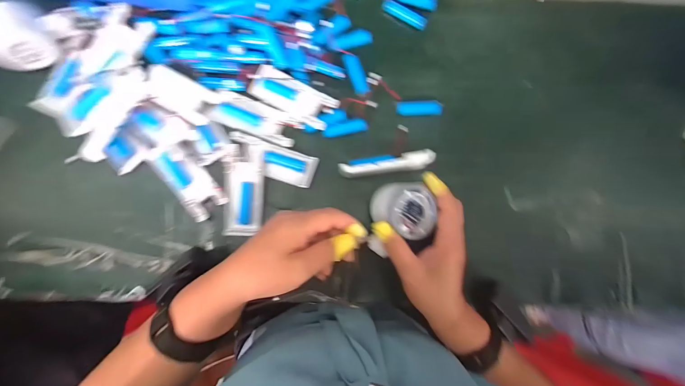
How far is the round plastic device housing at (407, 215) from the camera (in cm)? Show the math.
Edge pixels: (369, 211), (437, 211)
Actual span ≈ 7.4 cm
Span in the image = 437 − 369 = 68 px
Focal length ≈ 300 px
Distance from the camera = focal length × actual span / span in the image = 300 × 7.4 / 68 = 32.6 cm
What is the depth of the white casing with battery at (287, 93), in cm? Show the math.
Edge pixels: (258, 67), (337, 108)
Actual span ≈ 10.7 cm
Span in the image = √((337 − 258)² + (108 − 67)²) = 89 px
Distance from the camera = focal length × actual span / span in the image = 300 × 10.7 / 89 = 36.1 cm
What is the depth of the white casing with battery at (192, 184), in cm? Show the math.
Edge pixels: (157, 152), (209, 217)
Actual span ≈ 10.0 cm
Span in the image = √((209 − 157)² + (217 − 152)²) = 83 px
Distance from the camera = focal length × actual span / span in the image = 300 × 10.0 / 83 = 36.1 cm
